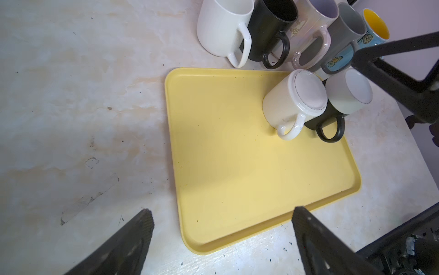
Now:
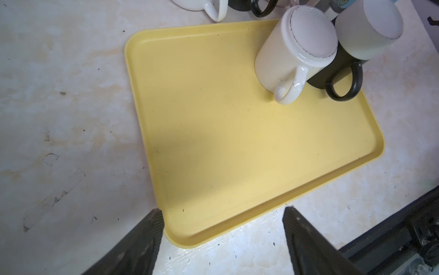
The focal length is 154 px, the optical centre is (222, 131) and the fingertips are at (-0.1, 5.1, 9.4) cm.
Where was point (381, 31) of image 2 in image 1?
[357, 97]
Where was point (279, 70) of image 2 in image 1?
[283, 113]
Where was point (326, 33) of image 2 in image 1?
[320, 92]
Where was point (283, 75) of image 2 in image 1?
[286, 117]
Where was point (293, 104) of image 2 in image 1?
[292, 140]
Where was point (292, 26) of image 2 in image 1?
[296, 84]
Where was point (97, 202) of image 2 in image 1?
[126, 205]
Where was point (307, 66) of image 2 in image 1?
[305, 114]
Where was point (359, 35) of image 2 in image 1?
[342, 96]
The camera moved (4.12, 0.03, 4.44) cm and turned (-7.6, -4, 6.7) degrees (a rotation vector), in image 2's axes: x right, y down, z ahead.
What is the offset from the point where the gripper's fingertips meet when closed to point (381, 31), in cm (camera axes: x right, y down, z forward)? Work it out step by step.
In image 1: (357, 97)
Lens distortion: small, but non-square pixels can throw off triangulation
Depth by eye ≈ 18.4 cm
Right of the camera ≈ 19.2 cm
Down from the camera ≈ -11.1 cm
Offset = (right, down, depth) - fingertips = (19.2, -11.1, 18.4) - (-0.1, 5.1, 9.4) = (19.3, -16.2, 9.0) cm
Would the fingertips close on that exact spot? no
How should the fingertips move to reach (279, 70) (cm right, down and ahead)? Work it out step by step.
In image 1: (283, 113)
Lens distortion: small
With the camera's turn undone = (283, 113) rotated by (7.6, 4, -6.7) degrees = (294, 83)
Disparity in x = 294 - 279 = 15 px
Pixels from centre = 294 - 222 = 72 px
Depth = (focal length * move right - pixels from centre * move ahead) / disparity = (154 * 4.12 - 72 * 4.44) / 15 = (634.48 - 319.68) / 15 = 314.8 / 15 = 21.0 cm
Right of the camera ≈ 7.8 cm
Down from the camera ≈ -7.7 cm
Offset = (right, down, depth) - fingertips = (7.8, -7.7, 21.0) - (-0.1, 5.1, 9.4) = (7.9, -12.8, 11.6) cm
Would the fingertips close on that exact spot? no
